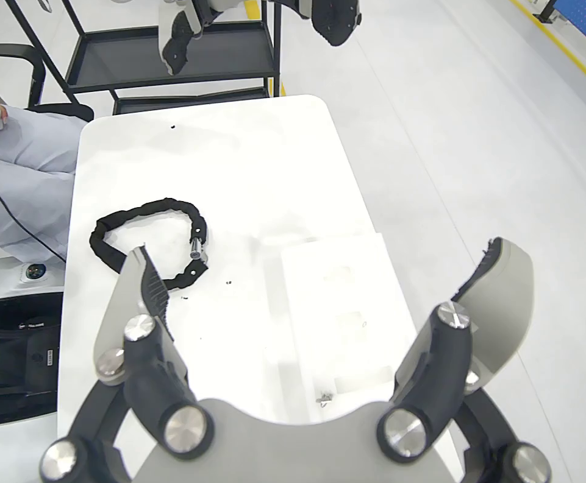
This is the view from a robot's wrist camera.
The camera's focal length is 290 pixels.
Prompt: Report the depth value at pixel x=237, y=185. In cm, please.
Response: Approximately 63.0cm.

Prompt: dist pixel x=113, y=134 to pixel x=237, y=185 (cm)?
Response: Best guess: 32.2cm.

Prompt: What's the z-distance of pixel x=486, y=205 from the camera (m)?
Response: 1.396m, roughly.

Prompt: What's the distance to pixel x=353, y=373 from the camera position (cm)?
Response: Estimated at 46.0cm.

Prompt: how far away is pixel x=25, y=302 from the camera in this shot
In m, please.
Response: That's 0.758m.

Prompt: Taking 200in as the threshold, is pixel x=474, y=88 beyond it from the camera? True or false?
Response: False

